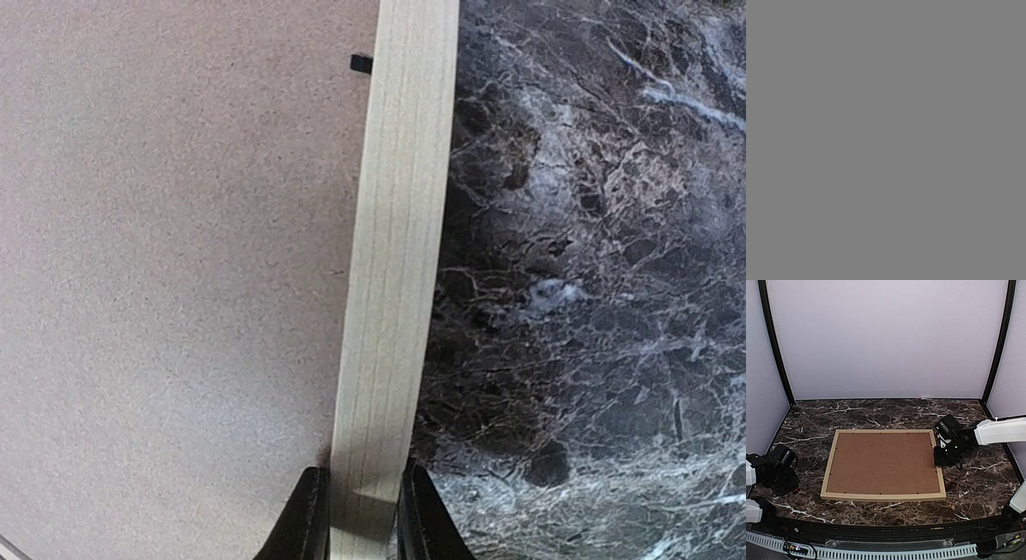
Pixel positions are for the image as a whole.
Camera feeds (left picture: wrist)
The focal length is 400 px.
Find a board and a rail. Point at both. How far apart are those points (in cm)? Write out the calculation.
Board: pixel (176, 258), depth ~ 9.8 cm
Rail: pixel (396, 233), depth ~ 8.5 cm
Difference in the image plane ~ 5.7 cm
Depth difference = 9.8 - 8.5 = 1.3 cm
Distance = sqrt(difference in the image plane**2 + depth difference**2) = sqrt(5.7**2 + 1.3**2) = 5.8 cm
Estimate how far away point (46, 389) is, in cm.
10.8
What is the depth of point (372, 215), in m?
0.09
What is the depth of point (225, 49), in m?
0.09
